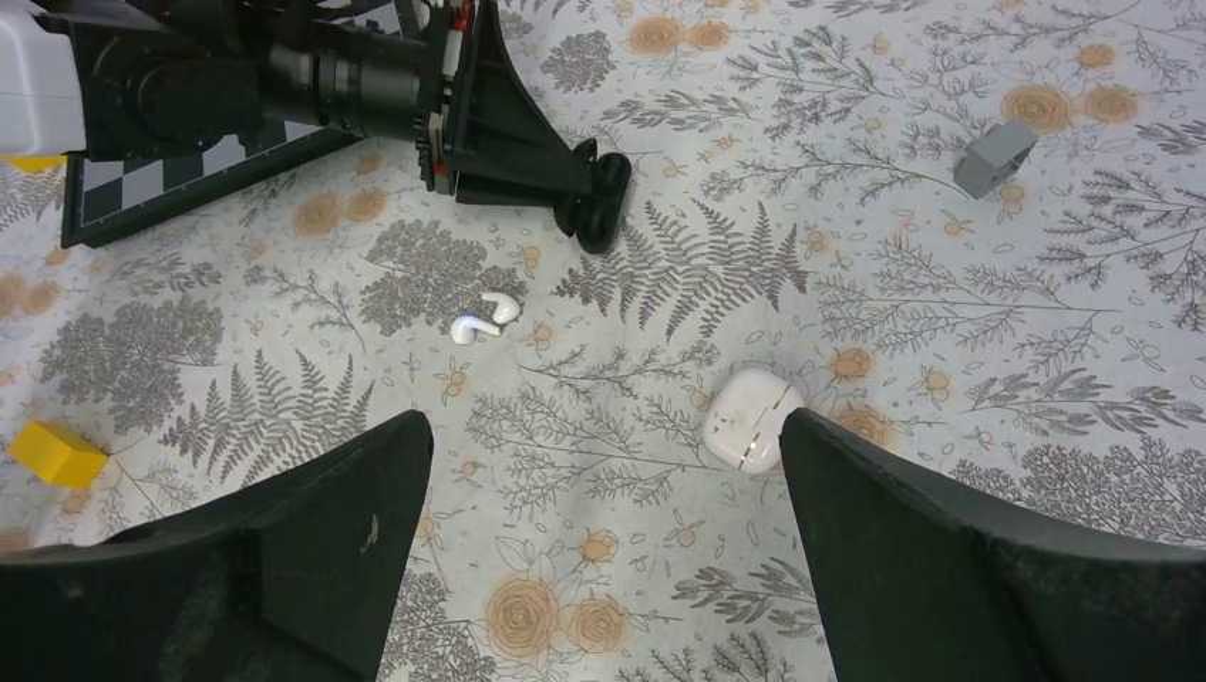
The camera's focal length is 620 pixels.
Of the pair the white charging case at (755, 401) and the little white earbud at (467, 326), the one farther out is the little white earbud.
The camera's distance to the yellow block at (47, 448) comes out to 40 cm.
Physically, the yellow block at (47, 448) is about 6 cm in length.
